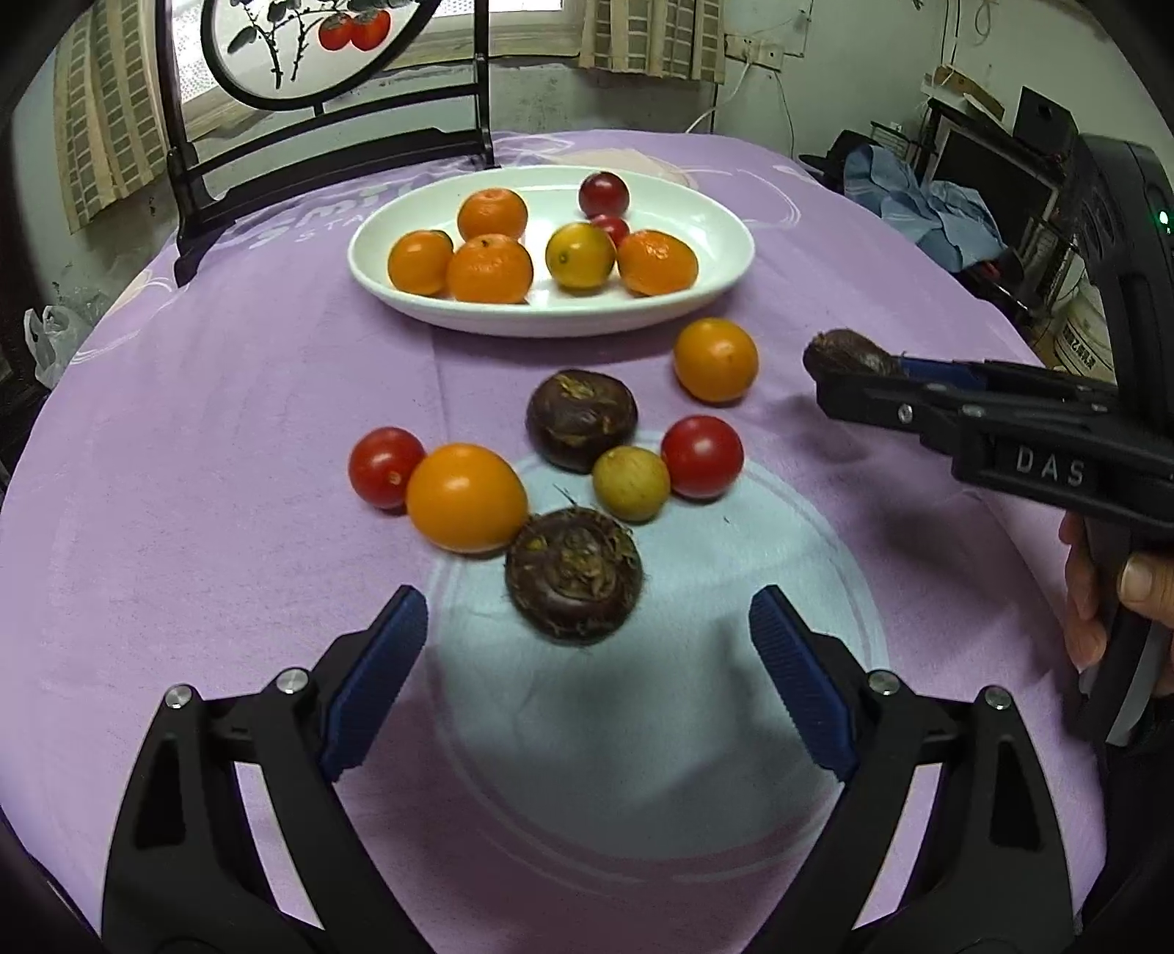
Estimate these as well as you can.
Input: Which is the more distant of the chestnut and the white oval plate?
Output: As for the chestnut and the white oval plate, the farther away is the white oval plate.
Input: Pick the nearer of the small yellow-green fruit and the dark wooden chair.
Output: Of the small yellow-green fruit and the dark wooden chair, the lower depth value goes to the small yellow-green fruit.
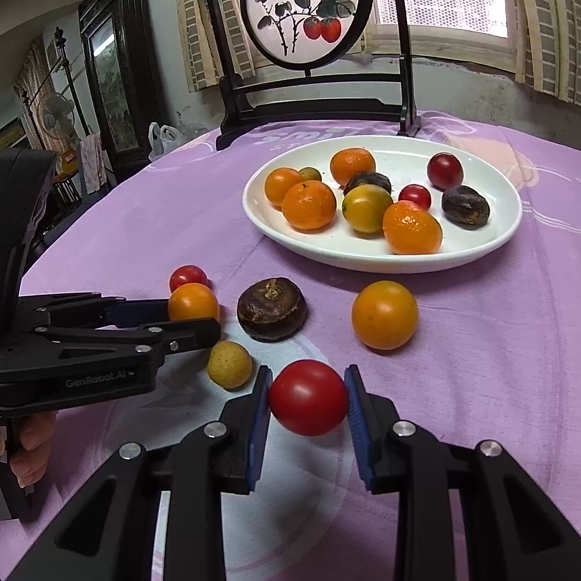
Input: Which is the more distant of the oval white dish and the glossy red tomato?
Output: As for the oval white dish and the glossy red tomato, the farther away is the oval white dish.
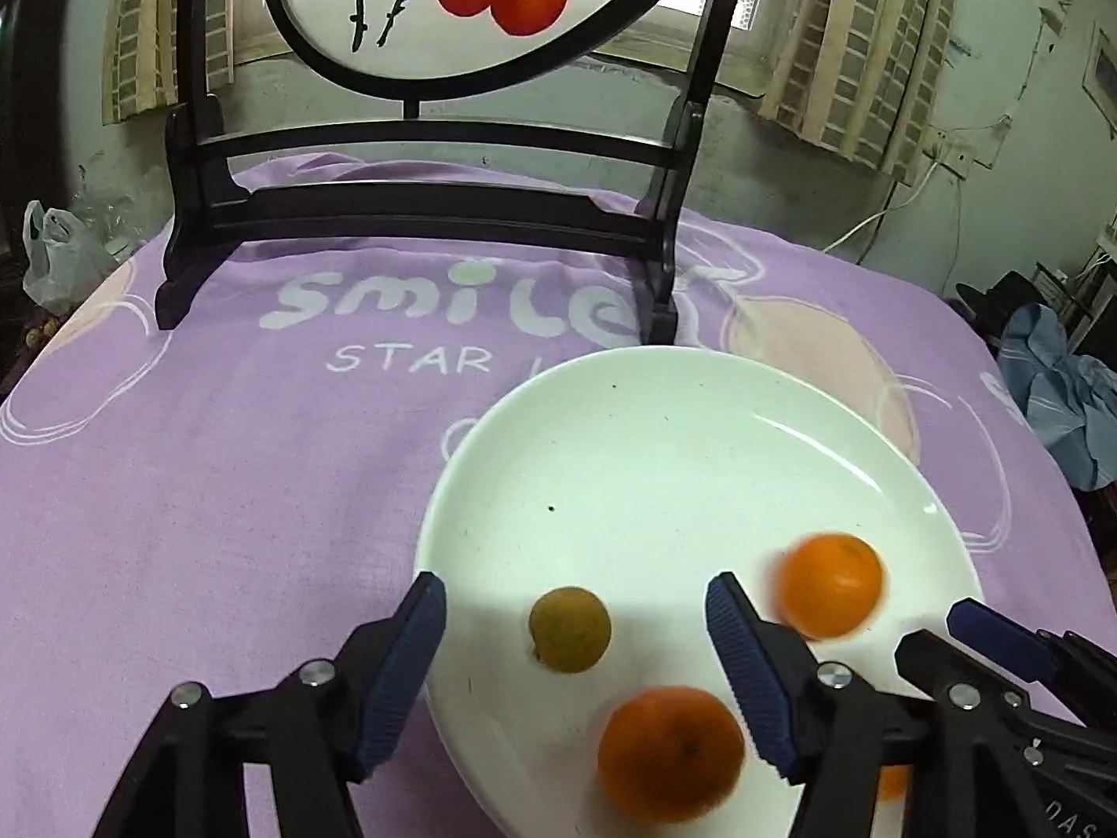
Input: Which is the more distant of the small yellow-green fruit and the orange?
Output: As for the small yellow-green fruit and the orange, the farther away is the small yellow-green fruit.
